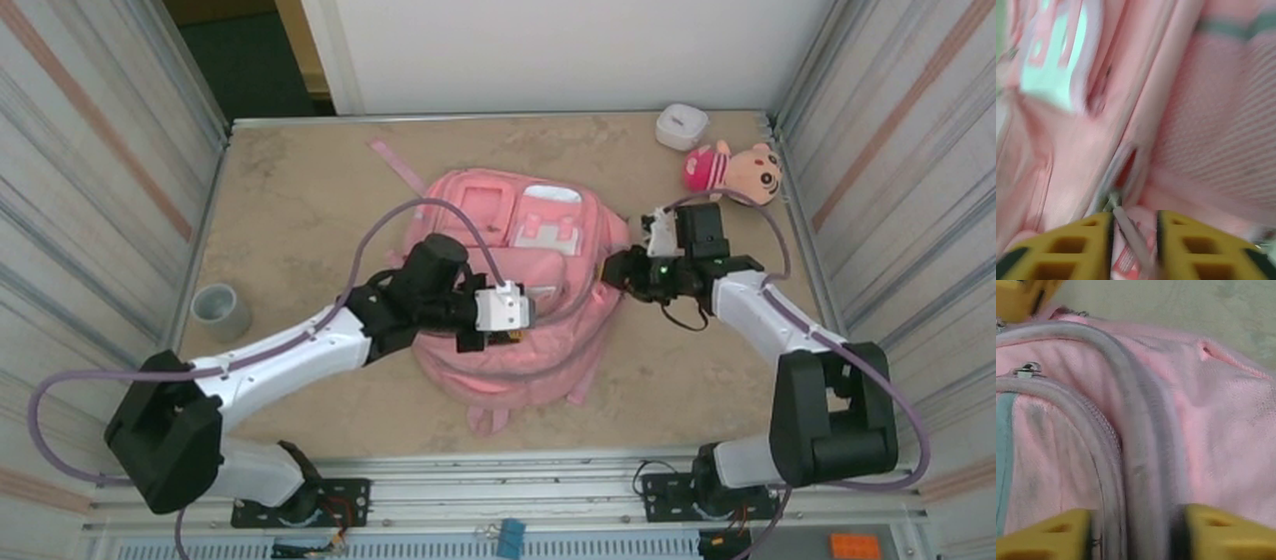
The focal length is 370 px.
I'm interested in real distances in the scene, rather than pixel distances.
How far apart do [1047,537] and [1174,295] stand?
0.276m

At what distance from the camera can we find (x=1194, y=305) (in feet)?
0.988

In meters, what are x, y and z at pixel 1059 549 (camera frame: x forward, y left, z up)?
(0.071, 0.014, -0.024)

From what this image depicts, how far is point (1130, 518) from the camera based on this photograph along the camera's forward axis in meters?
0.091

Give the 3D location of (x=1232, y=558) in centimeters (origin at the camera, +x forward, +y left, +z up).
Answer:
(7.3, -1.9, -2.7)

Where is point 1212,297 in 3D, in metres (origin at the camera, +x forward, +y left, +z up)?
(0.298, -0.064, 0.102)

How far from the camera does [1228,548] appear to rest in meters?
0.071

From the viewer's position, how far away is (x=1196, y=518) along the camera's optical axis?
0.083 meters

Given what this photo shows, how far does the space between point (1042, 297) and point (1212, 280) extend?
169mm

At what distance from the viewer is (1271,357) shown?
263 mm

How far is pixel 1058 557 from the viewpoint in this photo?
0.069m

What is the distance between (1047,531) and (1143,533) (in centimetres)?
2.3

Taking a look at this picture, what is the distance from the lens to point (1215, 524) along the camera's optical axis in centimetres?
8.2

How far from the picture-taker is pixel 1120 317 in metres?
0.327

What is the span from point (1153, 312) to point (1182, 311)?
1.03 inches

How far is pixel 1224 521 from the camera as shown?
0.269ft

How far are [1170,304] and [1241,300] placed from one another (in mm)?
60
